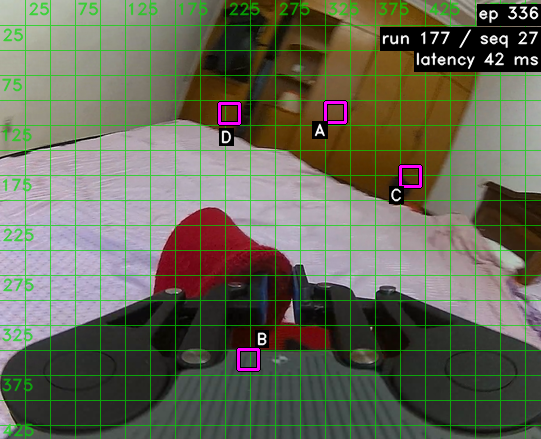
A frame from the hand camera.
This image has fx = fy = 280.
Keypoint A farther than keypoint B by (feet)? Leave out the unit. 8.3
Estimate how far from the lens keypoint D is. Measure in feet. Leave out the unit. 9.7
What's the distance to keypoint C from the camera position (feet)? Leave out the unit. 8.8
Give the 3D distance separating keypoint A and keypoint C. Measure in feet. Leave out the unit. 3.4
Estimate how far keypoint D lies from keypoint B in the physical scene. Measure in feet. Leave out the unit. 10.4
